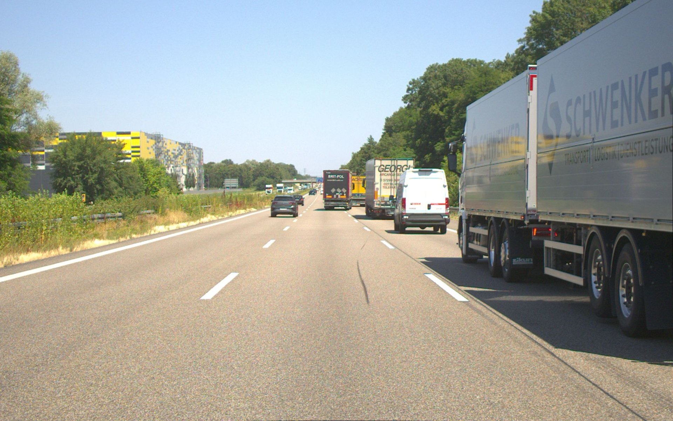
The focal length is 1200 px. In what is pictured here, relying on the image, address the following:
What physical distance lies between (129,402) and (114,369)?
1578 millimetres

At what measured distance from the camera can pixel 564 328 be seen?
14.0 meters

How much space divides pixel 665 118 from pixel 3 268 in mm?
15853

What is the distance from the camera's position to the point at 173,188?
6383 cm

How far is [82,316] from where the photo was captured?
15.0 m

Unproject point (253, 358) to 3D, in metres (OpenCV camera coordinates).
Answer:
(-0.77, 1.43, 11.38)

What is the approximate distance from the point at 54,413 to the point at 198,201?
2534 inches

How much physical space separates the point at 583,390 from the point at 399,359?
84.3 inches

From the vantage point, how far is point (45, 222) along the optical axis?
33229 mm

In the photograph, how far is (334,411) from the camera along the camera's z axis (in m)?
8.58

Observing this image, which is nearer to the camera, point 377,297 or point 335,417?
point 335,417

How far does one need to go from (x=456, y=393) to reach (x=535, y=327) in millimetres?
4962

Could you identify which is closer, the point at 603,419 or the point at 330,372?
the point at 603,419

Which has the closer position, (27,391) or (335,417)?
(335,417)

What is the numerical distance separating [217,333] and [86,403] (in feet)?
15.4

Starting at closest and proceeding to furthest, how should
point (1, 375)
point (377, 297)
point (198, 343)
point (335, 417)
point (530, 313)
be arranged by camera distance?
point (335, 417)
point (1, 375)
point (198, 343)
point (530, 313)
point (377, 297)

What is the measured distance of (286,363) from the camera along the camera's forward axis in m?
11.0

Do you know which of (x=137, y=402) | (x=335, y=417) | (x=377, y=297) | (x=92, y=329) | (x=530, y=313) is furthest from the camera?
(x=377, y=297)

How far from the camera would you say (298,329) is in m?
13.8

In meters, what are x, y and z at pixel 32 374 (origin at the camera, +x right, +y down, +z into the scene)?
(-2.56, 1.41, 10.19)

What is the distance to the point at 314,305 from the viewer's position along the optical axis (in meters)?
16.7

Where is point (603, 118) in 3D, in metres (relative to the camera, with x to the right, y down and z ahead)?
(3.15, -1.02, 14.07)

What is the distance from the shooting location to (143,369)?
10514mm
